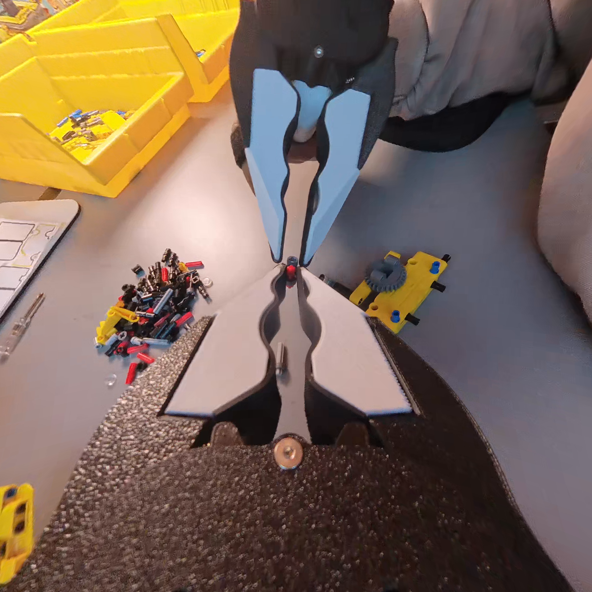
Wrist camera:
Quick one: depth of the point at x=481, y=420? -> 14.6 centimetres.
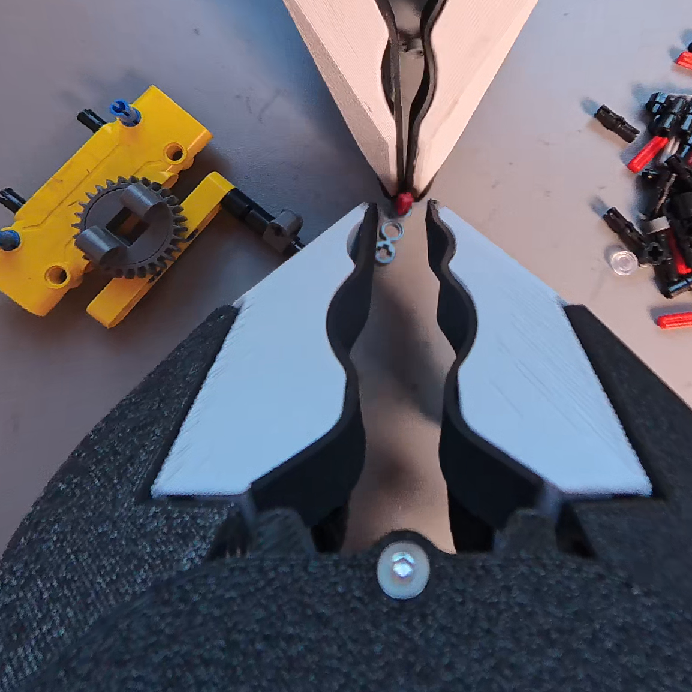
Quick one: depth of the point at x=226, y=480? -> 7.1 centimetres.
